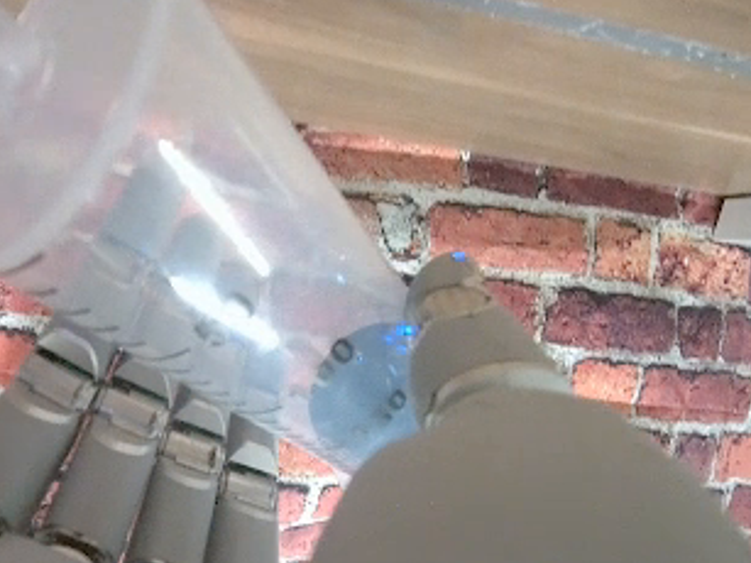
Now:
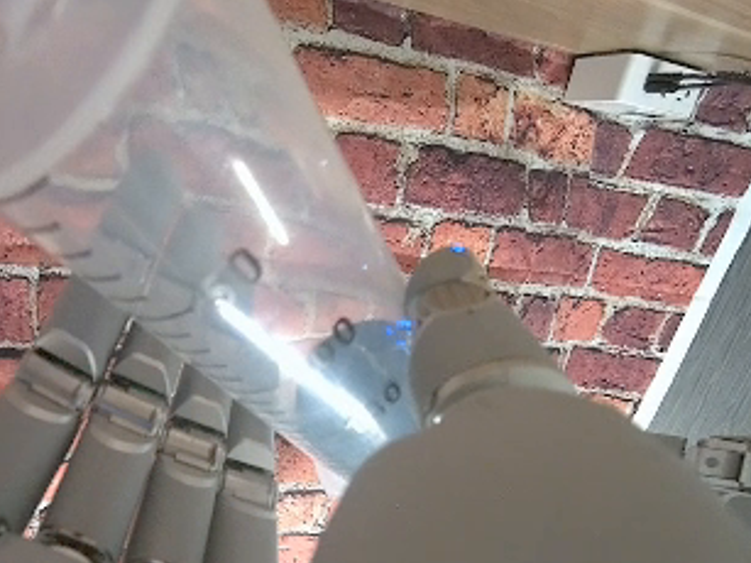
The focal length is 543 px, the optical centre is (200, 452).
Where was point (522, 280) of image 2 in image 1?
[676, 418]
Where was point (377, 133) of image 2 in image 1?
[514, 278]
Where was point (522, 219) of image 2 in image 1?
[673, 356]
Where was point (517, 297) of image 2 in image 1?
[671, 436]
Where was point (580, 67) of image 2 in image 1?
[731, 207]
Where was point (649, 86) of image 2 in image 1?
out of view
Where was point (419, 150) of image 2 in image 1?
[558, 293]
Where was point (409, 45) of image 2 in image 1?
[545, 196]
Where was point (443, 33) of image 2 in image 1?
[580, 183]
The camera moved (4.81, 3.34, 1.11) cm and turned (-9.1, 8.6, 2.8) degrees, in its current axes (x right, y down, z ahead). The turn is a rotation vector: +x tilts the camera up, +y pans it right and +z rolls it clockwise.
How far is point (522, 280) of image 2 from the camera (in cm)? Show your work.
In image 1: (676, 418)
Lens distortion: small, but non-square pixels can throw off triangulation
Estimated depth ≈ 72.5 cm
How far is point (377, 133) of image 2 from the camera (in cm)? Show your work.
In image 1: (514, 278)
Lens distortion: small, but non-square pixels can throw off triangulation
Estimated depth ≈ 57.1 cm
